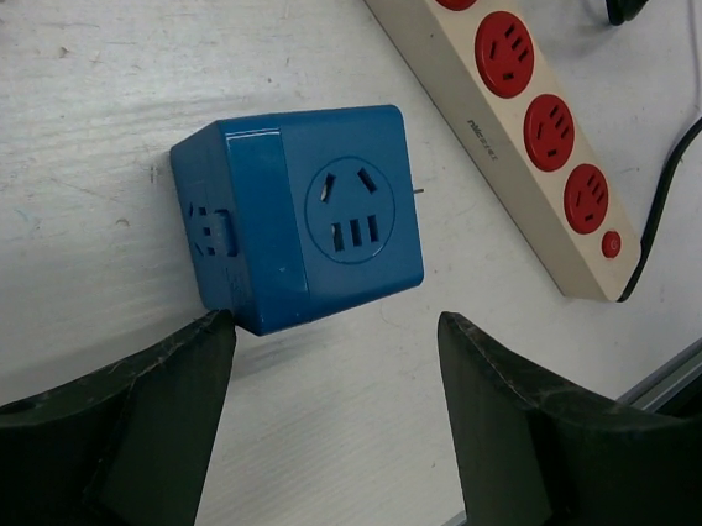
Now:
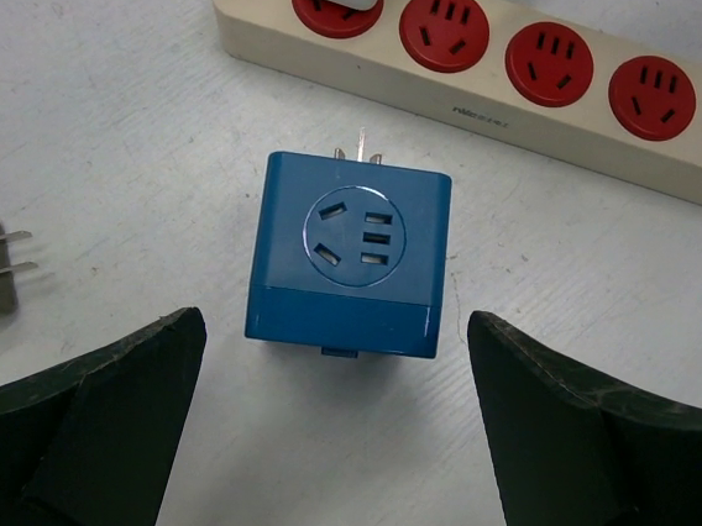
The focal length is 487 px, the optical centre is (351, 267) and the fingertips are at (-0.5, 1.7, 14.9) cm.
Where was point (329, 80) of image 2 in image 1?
[389, 24]
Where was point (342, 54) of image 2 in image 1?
[430, 16]
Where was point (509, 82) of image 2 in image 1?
[522, 128]
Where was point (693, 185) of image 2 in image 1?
[569, 272]
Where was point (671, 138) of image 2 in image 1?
[583, 234]
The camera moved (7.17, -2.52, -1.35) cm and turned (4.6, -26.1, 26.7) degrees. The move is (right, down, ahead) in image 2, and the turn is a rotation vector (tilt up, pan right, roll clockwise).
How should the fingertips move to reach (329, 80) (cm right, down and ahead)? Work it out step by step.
In image 1: (389, 24)
Lens distortion: small
Corrected for the turn = (389, 24) rotated by (-4.6, 26.1, -26.7) degrees = (502, 7)
Shift in x = 502 - 329 = 173 px
Pixels from centre = 502 - 351 = 151 px
Depth = (focal length * move right - pixels from centre * move ahead) / shift = (487 * 7.17 - 151 * (-1.35)) / 173 = (3491.79 - (-203.85)) / 173 = 3695.64 / 173 = 21.4 cm
Right of the camera = (x - centre x) * depth / focal length = (329 - 351) * 21.4 / 487 = -1.0 cm
Down from the camera = (y - centre y) * depth / focal length = (80 - 267) * 21.4 / 487 = -8.2 cm
From the fingertips = (right, down, depth) - fingertips = (-1.0, -8.2, 21.4) - (-0.5, 1.7, 14.9) = (-0.5, -9.9, 6.5) cm
If I closed now, would that point be between the fingertips? no
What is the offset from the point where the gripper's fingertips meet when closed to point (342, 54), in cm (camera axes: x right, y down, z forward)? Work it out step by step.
In image 1: (430, 16)
Lens distortion: small
Corrected for the turn = (430, 16) rotated by (-4.6, 26.1, -26.7) degrees = (539, -29)
Shift in x = 539 - 342 = 197 px
Pixels from centre = 539 - 351 = 188 px
Depth = (focal length * move right - pixels from centre * move ahead) / shift = (487 * 7.17 - 188 * (-1.35)) / 197 = (3491.79 - (-253.8)) / 197 = 3745.59 / 197 = 19.0 cm
Right of the camera = (x - centre x) * depth / focal length = (342 - 351) * 19.0 / 487 = -0.4 cm
Down from the camera = (y - centre y) * depth / focal length = (54 - 267) * 19.0 / 487 = -8.3 cm
From the fingertips = (right, down, depth) - fingertips = (-0.4, -8.3, 19.0) - (-0.5, 1.7, 14.9) = (0.1, -10.0, 4.1) cm
If I closed now, would that point be between the fingertips? no
